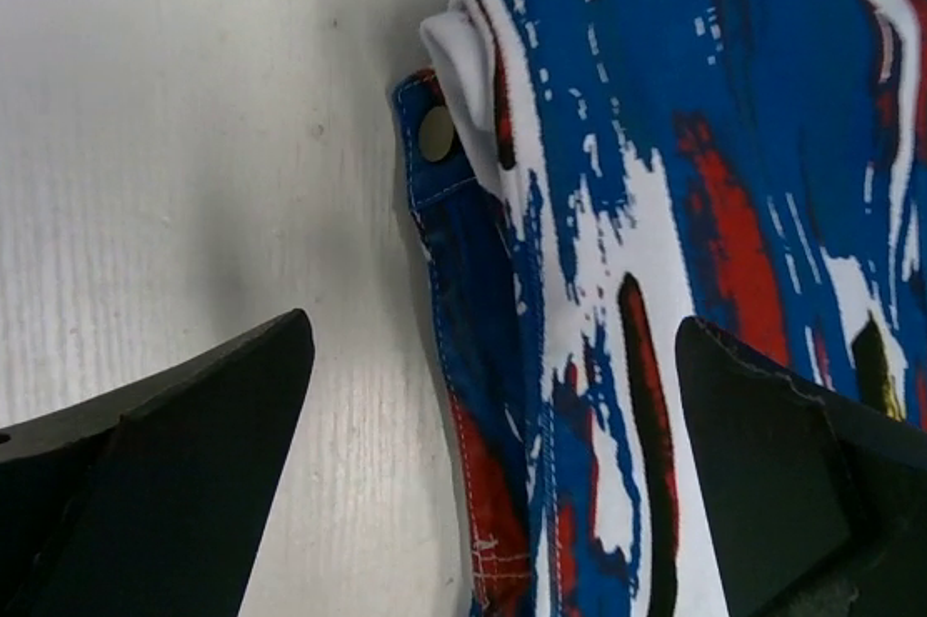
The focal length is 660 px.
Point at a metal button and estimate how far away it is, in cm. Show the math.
Position in the image: (439, 130)
Endpoints: (436, 107), (436, 162)
Span in pixels = 162 - 107 = 55 px
Physical span ~ 1.9 cm
Depth = focal length * physical span / span in pixels = 660 * 1.9 / 55 = 22.8 cm
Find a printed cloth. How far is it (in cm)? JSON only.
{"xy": [697, 127], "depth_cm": 21.3}
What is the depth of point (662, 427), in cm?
20.5
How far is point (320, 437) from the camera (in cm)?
21.9
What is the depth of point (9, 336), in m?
0.183
